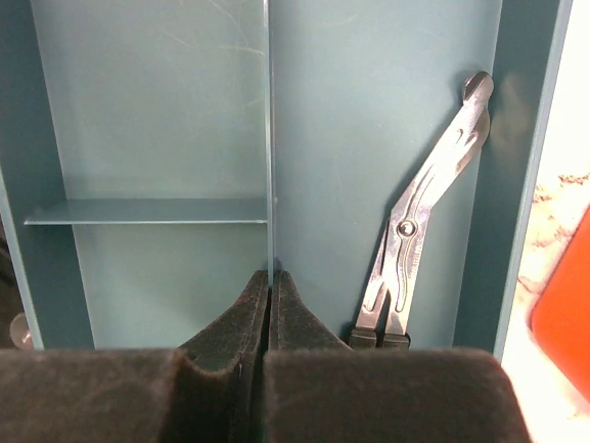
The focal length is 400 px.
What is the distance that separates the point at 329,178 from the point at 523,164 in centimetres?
6.0

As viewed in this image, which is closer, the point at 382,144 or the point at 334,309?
the point at 382,144

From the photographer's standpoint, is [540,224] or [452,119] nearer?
[452,119]

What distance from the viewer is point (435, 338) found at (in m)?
0.167

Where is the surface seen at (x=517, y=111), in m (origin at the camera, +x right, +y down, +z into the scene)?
(0.067, -0.033, 0.120)

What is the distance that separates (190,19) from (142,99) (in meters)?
0.029

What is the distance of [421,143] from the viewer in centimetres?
14.0

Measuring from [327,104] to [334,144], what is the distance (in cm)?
1.4

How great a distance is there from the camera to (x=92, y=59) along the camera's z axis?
126 mm

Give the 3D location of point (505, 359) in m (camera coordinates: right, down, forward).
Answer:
(0.127, 0.083, 0.241)

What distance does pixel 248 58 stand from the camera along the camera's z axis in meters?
0.128

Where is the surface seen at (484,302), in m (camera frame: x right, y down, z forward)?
(0.067, 0.029, 0.143)

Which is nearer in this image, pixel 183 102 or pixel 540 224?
pixel 183 102

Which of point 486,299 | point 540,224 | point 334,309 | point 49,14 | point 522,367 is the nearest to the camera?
point 49,14

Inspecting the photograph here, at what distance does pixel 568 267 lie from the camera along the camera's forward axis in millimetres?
214

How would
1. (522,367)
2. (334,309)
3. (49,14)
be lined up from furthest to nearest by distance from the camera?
(522,367), (334,309), (49,14)

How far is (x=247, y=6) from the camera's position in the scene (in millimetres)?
124

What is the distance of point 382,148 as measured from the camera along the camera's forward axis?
141 millimetres

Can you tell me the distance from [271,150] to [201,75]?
0.036 meters

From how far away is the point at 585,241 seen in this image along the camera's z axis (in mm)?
208

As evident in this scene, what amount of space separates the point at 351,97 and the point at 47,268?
115 millimetres

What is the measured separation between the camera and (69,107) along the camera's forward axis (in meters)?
0.128

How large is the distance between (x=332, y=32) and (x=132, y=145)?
7.5cm
